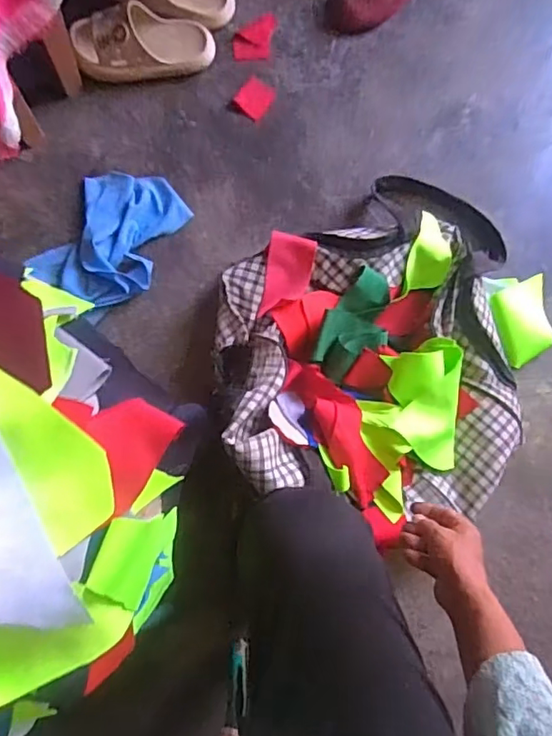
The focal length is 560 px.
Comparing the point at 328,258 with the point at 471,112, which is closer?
the point at 328,258

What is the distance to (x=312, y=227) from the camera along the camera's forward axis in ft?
3.008

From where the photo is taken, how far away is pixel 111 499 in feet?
1.183

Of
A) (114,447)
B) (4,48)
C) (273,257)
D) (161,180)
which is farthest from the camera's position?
(161,180)

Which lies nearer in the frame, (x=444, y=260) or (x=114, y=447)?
(x=114, y=447)

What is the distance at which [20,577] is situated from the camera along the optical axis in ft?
1.045

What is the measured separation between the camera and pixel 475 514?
0.787 m

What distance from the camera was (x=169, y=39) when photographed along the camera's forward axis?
911 mm

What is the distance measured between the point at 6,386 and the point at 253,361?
1.443ft

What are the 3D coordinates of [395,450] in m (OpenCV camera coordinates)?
(0.162, 0.112, 0.758)

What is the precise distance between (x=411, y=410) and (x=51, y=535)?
560 millimetres

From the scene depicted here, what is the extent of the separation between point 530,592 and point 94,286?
782 mm

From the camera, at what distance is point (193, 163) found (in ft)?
3.013

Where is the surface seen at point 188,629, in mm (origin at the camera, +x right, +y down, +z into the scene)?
(-128, 380, 786)

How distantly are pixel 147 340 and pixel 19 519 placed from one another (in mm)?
551

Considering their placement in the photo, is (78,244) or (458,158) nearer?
(78,244)

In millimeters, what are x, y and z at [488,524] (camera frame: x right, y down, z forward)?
(319, 236, 836)

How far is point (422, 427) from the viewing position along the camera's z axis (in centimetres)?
78.5

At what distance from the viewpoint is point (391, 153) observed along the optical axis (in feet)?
3.139

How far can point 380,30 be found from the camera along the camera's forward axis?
1.001 metres

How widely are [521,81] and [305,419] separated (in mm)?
706

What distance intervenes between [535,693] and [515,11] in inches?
42.36

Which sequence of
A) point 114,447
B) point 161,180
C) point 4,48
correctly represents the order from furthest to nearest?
1. point 161,180
2. point 4,48
3. point 114,447
